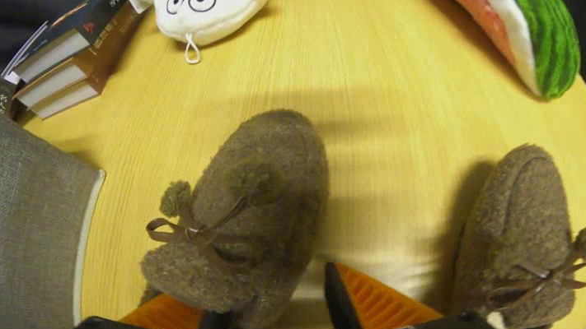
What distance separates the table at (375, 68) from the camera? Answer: about 9.7 in
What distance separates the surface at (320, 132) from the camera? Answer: about 8.7 in
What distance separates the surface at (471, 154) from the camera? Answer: about 7.2 in
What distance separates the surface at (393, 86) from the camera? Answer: about 9.1 in
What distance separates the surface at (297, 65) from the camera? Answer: about 10.4 in
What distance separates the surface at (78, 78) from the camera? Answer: about 10.0 in
